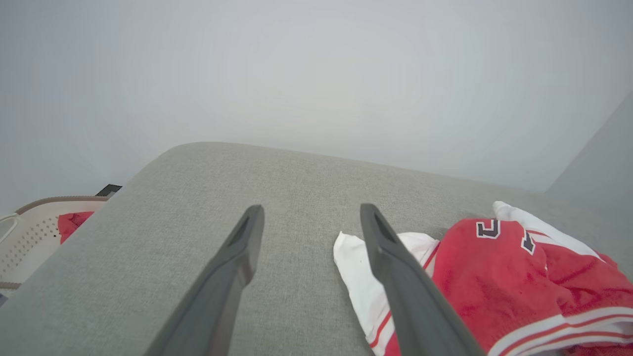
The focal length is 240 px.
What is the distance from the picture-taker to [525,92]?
1.728 ft

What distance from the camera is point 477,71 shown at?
506mm

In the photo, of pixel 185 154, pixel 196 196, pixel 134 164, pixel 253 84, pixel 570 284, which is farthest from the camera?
pixel 134 164

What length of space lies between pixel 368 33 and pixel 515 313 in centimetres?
48.0

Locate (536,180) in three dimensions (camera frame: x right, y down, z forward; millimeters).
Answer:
(641, 28, 674)

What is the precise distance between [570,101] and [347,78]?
1.732 feet

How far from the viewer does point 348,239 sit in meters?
0.271

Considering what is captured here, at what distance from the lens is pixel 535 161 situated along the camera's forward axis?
0.637 meters

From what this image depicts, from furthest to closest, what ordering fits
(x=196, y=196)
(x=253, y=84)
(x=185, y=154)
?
(x=253, y=84) > (x=185, y=154) > (x=196, y=196)

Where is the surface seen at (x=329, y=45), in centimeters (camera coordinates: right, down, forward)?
(3.1, -25.3, 48.8)

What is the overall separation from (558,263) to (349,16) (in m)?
0.473

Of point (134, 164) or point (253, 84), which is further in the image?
point (134, 164)

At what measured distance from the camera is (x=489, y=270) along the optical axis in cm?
19.1

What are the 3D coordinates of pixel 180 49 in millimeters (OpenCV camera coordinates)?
(-283, -258, 506)

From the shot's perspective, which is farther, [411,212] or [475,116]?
[475,116]

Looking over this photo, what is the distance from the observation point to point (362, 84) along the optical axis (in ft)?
1.755

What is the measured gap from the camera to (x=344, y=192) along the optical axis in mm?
353

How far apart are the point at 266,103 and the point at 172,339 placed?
564mm

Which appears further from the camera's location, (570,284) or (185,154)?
(185,154)

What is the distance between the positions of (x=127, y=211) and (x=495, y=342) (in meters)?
0.403

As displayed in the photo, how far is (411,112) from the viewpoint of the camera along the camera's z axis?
1.875 ft

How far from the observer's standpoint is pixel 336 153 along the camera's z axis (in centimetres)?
64.9

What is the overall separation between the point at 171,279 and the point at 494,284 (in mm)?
285
